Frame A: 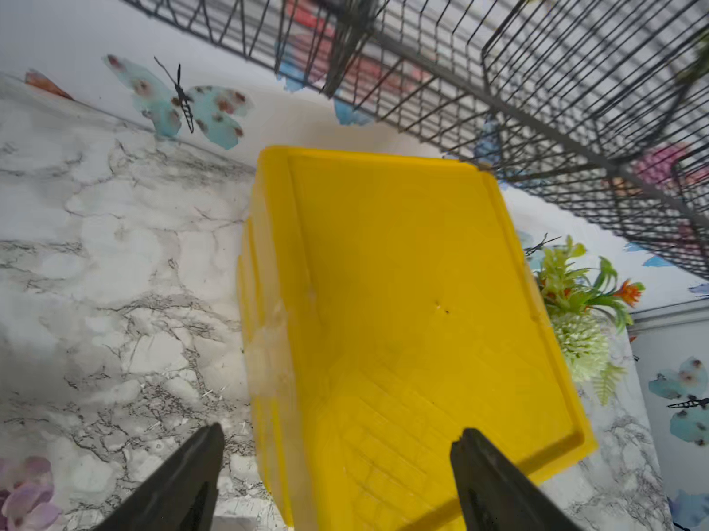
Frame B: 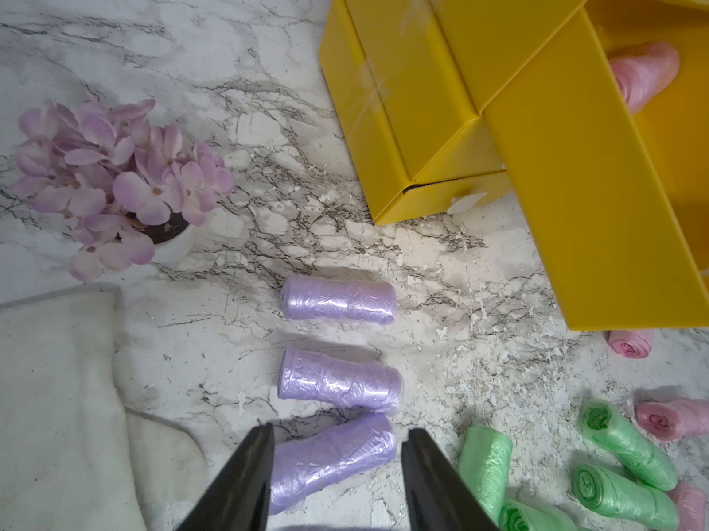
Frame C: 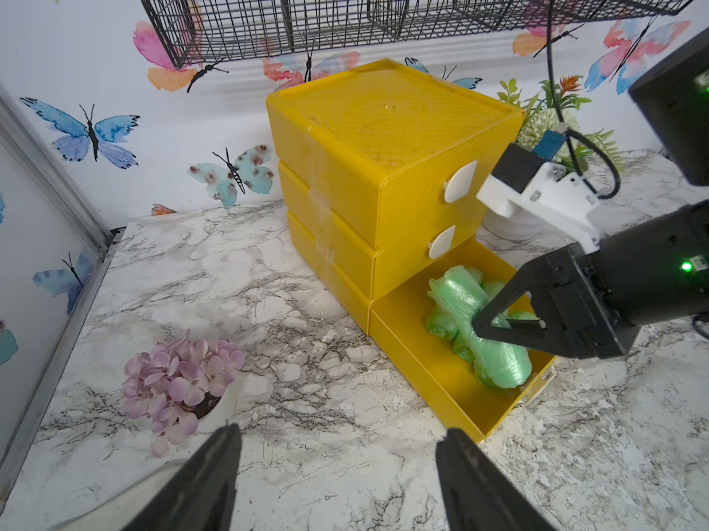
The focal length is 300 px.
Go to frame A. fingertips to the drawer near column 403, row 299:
9 cm
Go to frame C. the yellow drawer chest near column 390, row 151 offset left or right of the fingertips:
5 cm to the right
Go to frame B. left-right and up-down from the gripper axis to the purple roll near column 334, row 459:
0 cm to the left, 13 cm down
